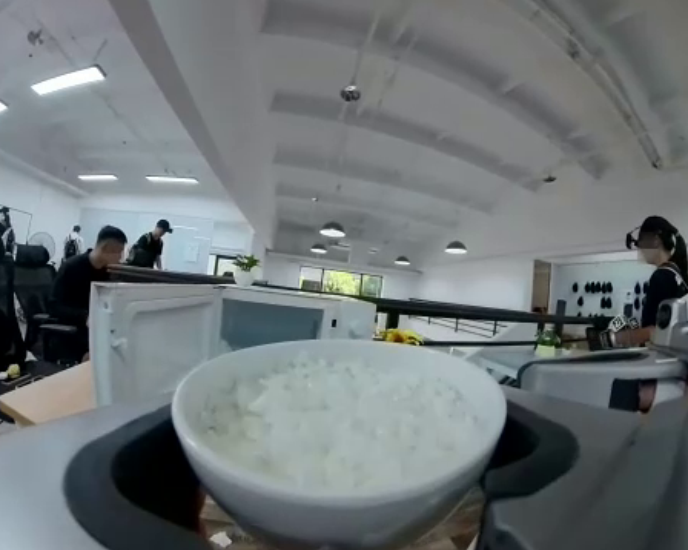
[request] Work out how far the white microwave at x=177, y=337 is from the camera's viewpoint. (in meters) Use a full sentence.
[reply] In camera coordinates, the white microwave at x=177, y=337 has a depth of 0.38 meters.
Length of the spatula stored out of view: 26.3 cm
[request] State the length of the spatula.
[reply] The spatula is 26.3 cm long.
[request] How far apart are the surface at x=412, y=288 and the surface at x=383, y=265 in real space, point to point in meters? Use a full sentence.
[reply] The direct distance between the surface at x=412, y=288 and the surface at x=383, y=265 works out to 1.11 meters.
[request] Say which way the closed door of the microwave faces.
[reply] The microwave's door isn't closed; it's swung open.
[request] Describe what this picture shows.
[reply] A bowl of white rice is held close to the camera in front of an open white microwave, with several people in a bright, white-walled room behind it.
[request] Which is further off, the surface at x=502, y=105 or the surface at x=412, y=288? Use a full sentence.
[reply] As for the surface at x=502, y=105 and the surface at x=412, y=288, the farther away is the surface at x=412, y=288.
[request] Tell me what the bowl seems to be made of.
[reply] The bowl looks like it's made of glazed ceramic, though it could be plastic.
